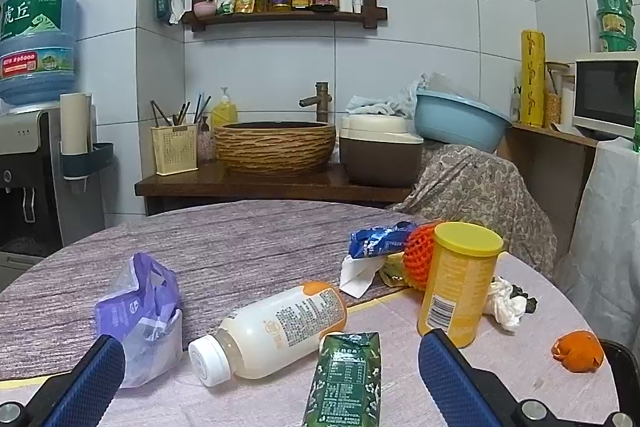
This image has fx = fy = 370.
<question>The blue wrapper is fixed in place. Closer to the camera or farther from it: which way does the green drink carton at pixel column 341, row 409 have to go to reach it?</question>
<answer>Farther</answer>
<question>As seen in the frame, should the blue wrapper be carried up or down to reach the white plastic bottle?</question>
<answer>Down</answer>
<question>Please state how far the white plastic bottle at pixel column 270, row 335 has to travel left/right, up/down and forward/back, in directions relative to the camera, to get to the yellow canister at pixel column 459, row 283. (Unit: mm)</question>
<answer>Right: 169 mm / up: 33 mm / forward: 22 mm</answer>
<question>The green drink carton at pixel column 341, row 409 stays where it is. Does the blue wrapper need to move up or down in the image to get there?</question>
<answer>Down</answer>
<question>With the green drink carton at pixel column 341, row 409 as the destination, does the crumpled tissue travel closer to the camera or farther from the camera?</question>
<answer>Closer</answer>
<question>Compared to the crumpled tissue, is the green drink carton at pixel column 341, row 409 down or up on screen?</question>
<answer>Down</answer>
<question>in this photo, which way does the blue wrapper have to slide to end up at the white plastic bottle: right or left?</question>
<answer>Left</answer>
